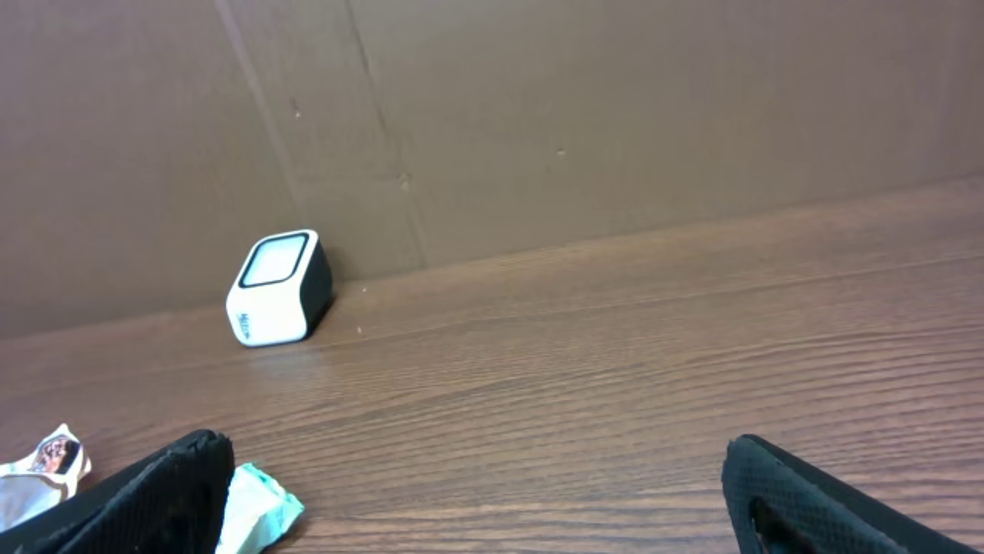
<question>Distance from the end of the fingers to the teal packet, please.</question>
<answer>Roughly 27.2cm.</answer>
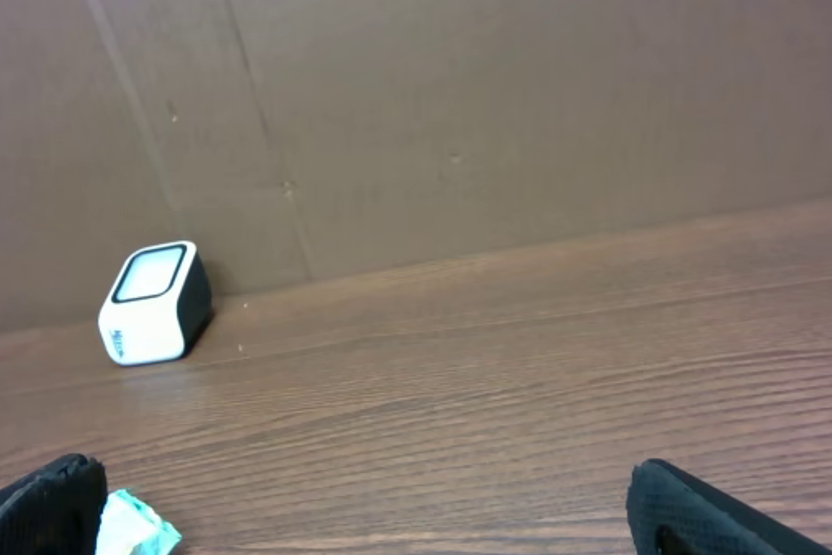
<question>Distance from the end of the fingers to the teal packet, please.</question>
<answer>Roughly 27.2cm.</answer>
